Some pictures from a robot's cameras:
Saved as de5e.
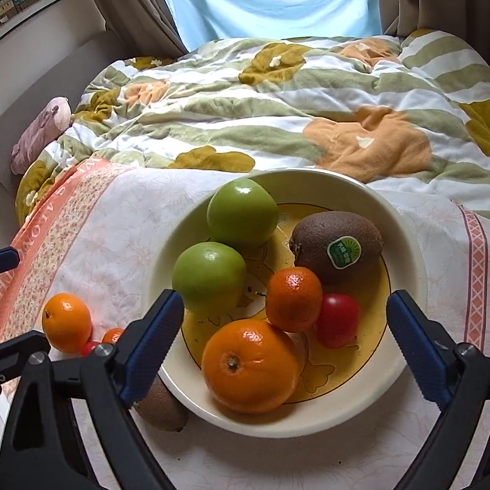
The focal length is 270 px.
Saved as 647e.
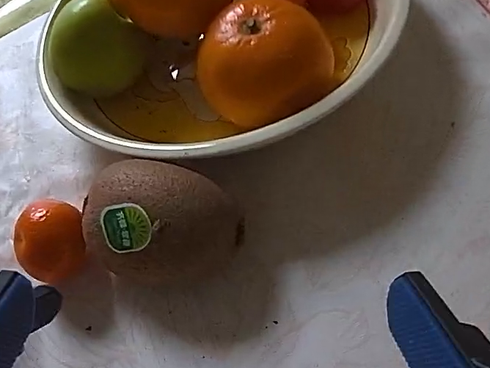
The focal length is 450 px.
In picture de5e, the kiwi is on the right.
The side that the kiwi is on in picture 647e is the left.
